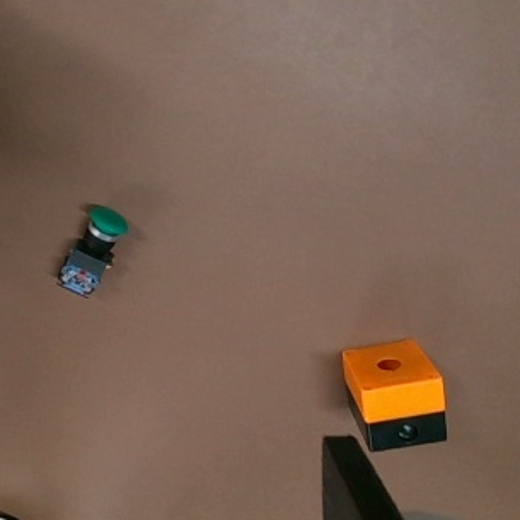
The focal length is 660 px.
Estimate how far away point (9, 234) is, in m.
0.616
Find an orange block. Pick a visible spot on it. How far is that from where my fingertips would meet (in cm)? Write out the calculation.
Where the fingertips would meet: pixel (127, 449), depth ≈ 16.4 cm
Orange block: pixel (392, 377), depth ≈ 59.1 cm
Forward = object depth - fingertip depth = 59.1 - 16.4 = 42.7 cm
Right of the fingertips ≈ 21.0 cm
Down from the fingertips ≈ 9.2 cm
Straight-line distance = sqrt(forward^2 + right^2 + down^2) = sqrt(42.7^2 + 21.0^2 + 9.2^2) = 48.5 cm
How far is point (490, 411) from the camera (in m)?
0.665
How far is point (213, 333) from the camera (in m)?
0.644
